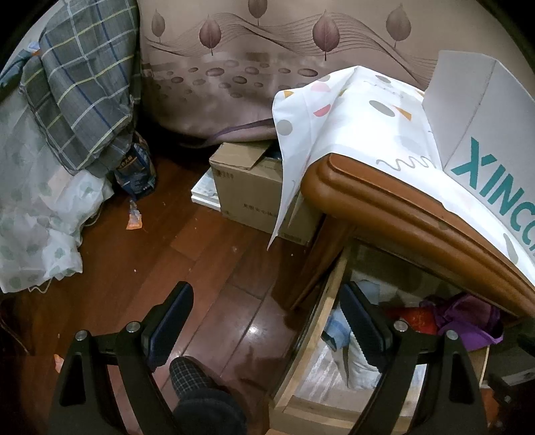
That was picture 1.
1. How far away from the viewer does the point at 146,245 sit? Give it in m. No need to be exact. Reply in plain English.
I'd say 0.60 metres.
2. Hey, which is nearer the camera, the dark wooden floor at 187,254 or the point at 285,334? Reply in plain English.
The point at 285,334 is nearer.
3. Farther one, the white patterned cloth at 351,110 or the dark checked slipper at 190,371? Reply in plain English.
That's the dark checked slipper.
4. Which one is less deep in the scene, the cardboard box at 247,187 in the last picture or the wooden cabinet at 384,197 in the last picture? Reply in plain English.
Closer: the wooden cabinet
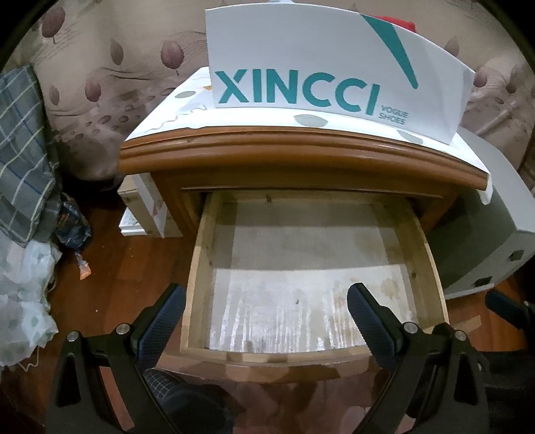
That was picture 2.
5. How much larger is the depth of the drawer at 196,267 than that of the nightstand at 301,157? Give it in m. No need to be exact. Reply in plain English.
Something like 0.09 metres.
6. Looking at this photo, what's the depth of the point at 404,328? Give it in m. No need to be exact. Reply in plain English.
That's 0.06 metres.
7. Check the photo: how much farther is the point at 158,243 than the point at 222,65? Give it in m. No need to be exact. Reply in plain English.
Something like 0.51 metres.
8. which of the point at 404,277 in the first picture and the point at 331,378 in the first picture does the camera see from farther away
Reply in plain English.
It would be the point at 404,277 in the first picture.
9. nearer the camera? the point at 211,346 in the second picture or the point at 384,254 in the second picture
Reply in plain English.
That's the point at 211,346 in the second picture.
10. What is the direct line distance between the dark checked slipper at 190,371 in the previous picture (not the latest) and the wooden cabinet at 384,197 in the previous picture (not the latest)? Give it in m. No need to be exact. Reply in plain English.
Approximately 0.51 metres.
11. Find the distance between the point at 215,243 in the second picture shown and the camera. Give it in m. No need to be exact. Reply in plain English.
0.34 metres or so.
